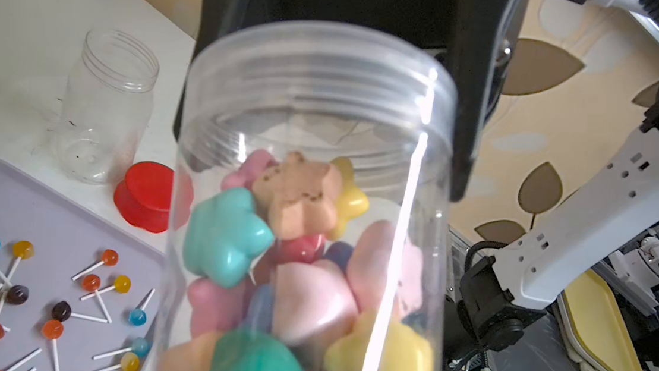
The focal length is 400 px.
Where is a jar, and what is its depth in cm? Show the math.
Position in the image: (107, 103)
Edges: (78, 179), (131, 35)
Apparent size = √((131 − 78)² + (179 − 35)²) = 153 px
Real size ≈ 14.1 cm
Depth = focal length × real size / apparent size = 400 × 14.1 / 153 = 36.9 cm
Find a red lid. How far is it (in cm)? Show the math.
Position in the image: (143, 192)
Edges: (139, 226), (146, 161)
Apparent size = √((146 − 139)² + (226 − 161)²) = 65 px
Real size ≈ 6.7 cm
Depth = focal length × real size / apparent size = 400 × 6.7 / 65 = 41.2 cm
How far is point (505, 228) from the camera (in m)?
0.787
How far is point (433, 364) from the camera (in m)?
0.078
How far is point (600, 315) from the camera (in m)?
0.861
